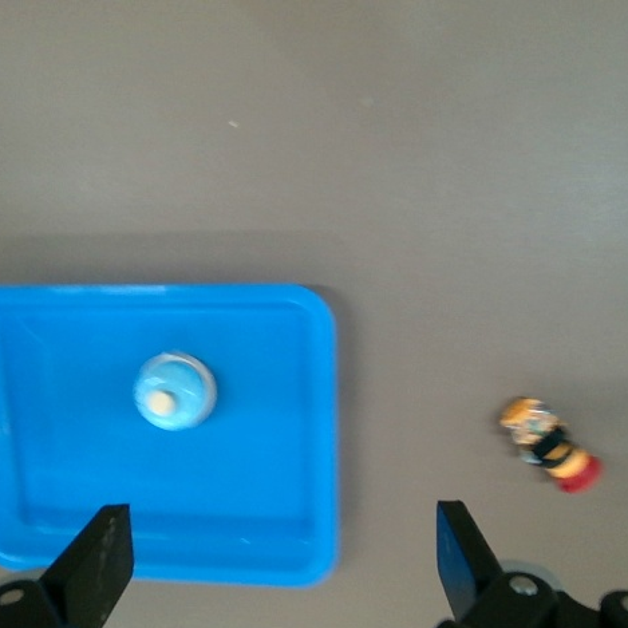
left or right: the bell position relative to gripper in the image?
left
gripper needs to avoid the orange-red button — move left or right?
left
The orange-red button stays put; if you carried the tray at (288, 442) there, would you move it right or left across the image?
right
